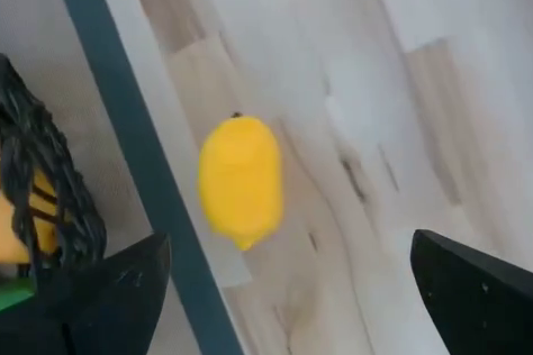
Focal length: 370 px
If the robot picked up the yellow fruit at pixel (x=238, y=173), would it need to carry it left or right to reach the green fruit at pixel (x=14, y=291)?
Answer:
left
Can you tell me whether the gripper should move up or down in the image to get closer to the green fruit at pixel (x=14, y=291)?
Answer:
down
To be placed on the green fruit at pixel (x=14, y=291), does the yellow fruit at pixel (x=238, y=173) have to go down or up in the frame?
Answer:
down
